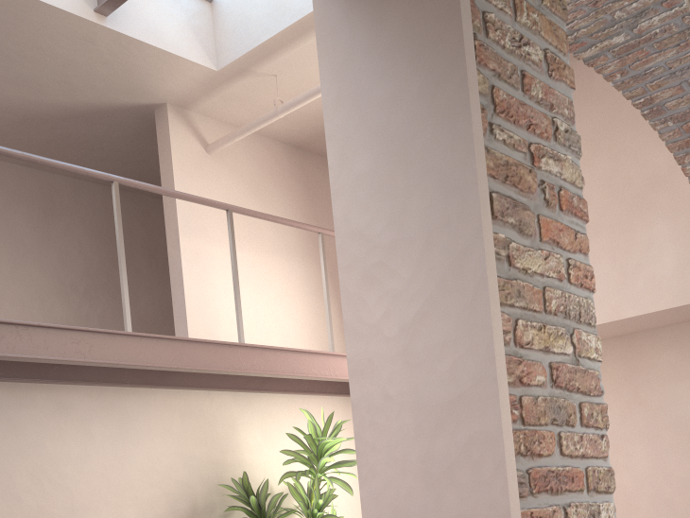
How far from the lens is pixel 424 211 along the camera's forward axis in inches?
70.3

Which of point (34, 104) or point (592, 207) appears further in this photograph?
point (34, 104)

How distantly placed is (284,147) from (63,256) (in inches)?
86.6

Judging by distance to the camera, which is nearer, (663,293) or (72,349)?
(72,349)

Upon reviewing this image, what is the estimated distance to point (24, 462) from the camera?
5.42 metres

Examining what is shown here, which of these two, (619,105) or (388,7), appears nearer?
(388,7)

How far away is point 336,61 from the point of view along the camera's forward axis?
2020 millimetres

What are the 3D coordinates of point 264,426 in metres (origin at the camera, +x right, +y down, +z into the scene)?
(-0.66, 1.32, 6.87)

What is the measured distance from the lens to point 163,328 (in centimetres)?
868

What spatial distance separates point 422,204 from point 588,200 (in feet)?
16.9

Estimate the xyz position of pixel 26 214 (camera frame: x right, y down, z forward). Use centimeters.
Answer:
(-273, -33, 803)

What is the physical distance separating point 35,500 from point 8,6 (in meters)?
3.00

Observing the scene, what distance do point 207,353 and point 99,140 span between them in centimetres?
274

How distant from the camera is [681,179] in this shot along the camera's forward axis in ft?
20.2

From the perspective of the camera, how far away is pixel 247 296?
7262 mm

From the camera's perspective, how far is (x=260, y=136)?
25.8 feet

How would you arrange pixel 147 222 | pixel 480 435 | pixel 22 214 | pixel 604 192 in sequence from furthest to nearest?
pixel 147 222
pixel 22 214
pixel 604 192
pixel 480 435

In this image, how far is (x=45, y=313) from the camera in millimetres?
7864

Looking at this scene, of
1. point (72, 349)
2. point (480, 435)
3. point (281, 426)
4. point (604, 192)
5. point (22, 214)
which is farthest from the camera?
point (22, 214)

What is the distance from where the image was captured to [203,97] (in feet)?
23.6

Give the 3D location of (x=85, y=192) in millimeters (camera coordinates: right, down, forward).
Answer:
(-2359, -554, 8521)

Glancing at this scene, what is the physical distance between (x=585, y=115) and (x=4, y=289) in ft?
16.2

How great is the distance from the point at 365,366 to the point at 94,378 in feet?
14.7
